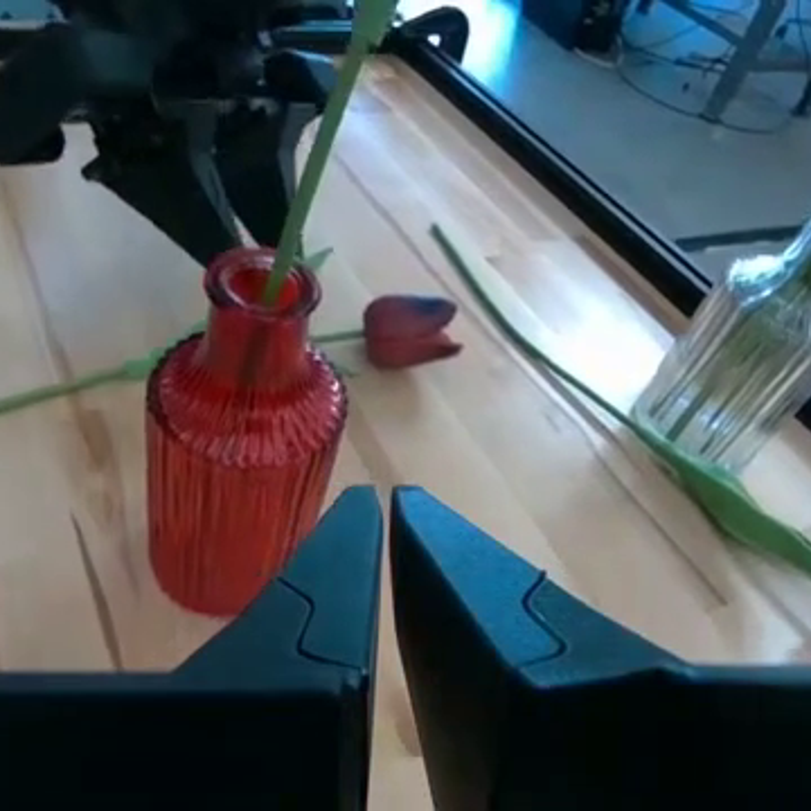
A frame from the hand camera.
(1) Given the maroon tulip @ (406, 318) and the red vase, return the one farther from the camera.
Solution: The maroon tulip
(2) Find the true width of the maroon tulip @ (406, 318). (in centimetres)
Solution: Roughly 3.8 cm
